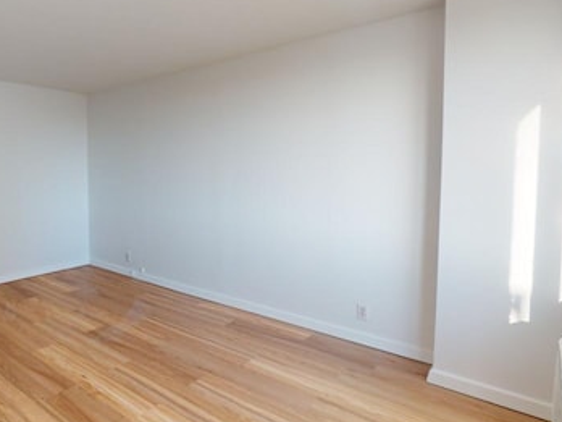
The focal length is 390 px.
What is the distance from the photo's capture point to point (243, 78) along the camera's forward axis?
139 inches

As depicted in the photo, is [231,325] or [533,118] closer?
[533,118]

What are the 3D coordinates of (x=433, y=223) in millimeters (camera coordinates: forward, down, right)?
(2892, 74, 958)

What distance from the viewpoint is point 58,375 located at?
233 centimetres

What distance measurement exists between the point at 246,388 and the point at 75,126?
402cm

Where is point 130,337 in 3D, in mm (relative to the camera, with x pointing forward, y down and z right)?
(2980, 1000, -1216)

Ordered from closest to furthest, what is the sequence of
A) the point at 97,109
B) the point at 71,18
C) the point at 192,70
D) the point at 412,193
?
1. the point at 71,18
2. the point at 412,193
3. the point at 192,70
4. the point at 97,109

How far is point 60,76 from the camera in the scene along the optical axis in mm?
3816

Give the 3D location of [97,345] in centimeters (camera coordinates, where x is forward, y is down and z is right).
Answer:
(279, 102, -140)

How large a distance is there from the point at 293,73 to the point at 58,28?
185 centimetres

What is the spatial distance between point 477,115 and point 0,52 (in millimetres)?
3590

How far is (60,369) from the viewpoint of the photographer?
241 cm

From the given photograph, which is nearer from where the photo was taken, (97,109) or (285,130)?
(285,130)

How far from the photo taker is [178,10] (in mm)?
2382

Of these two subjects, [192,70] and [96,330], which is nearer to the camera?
[96,330]

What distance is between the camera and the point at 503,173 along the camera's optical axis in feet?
8.05

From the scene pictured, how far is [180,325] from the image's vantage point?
328 centimetres

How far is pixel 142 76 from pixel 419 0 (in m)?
2.78

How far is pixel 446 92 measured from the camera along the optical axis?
2.53 metres

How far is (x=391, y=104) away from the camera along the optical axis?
9.61 feet

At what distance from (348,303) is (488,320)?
948mm

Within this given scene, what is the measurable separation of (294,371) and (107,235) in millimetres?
3234

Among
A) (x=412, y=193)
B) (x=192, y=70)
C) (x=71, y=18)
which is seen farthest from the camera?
(x=192, y=70)
